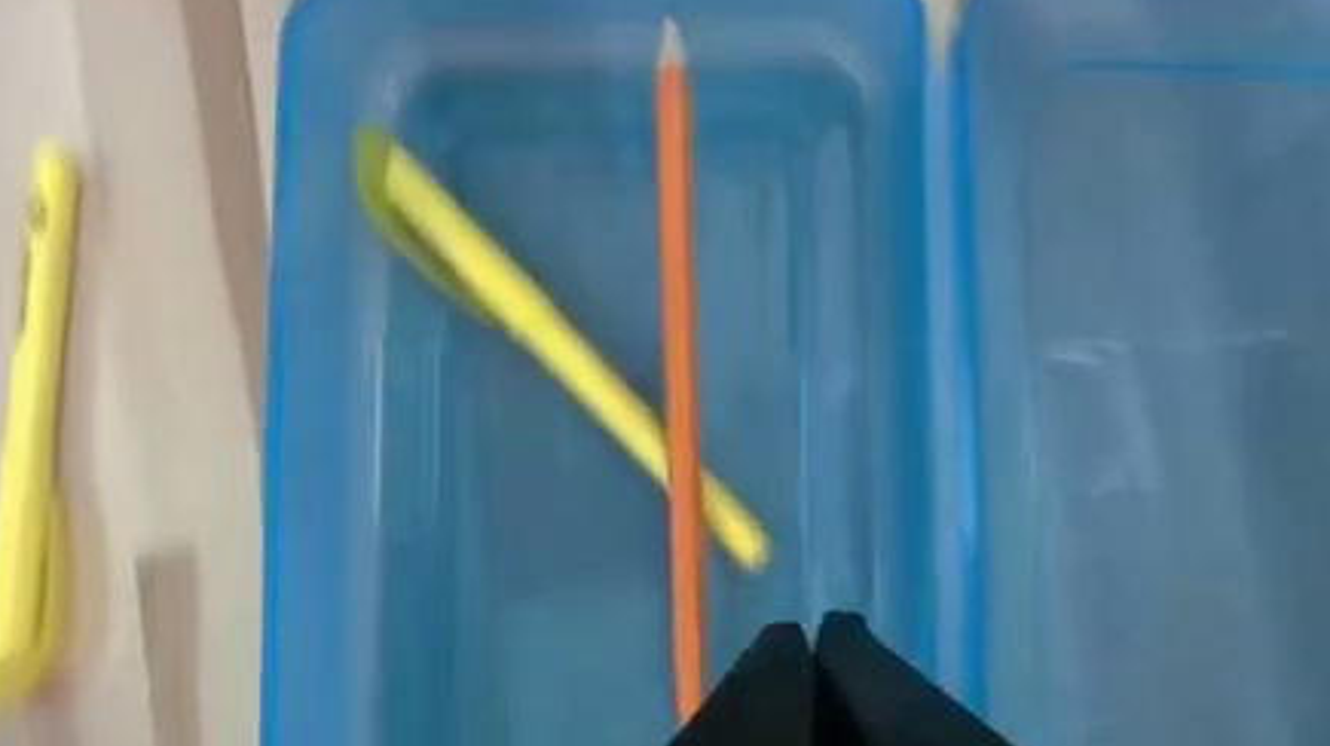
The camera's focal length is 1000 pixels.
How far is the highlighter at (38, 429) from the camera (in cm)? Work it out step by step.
Real span ≈ 14.3 cm
Endpoints: (21, 703), (56, 142)
Apparent span = √((56 − 21)² + (703 − 142)²) = 562 px
Depth = focal length × real span ÷ apparent span = 1000 × 14.3 ÷ 562 = 25.4 cm
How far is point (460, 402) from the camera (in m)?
0.24
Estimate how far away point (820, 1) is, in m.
0.23
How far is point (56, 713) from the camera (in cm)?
24.3
